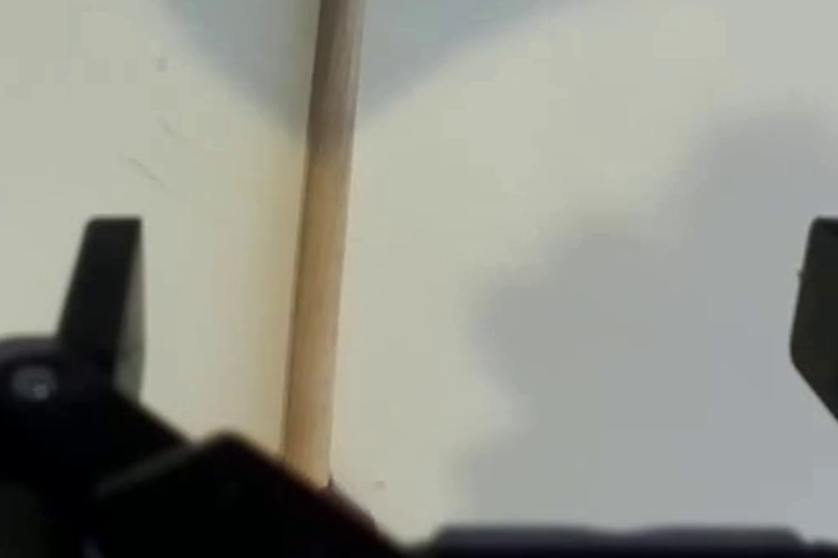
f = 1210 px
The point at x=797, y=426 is 0cm above the table.
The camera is 38cm above the table.
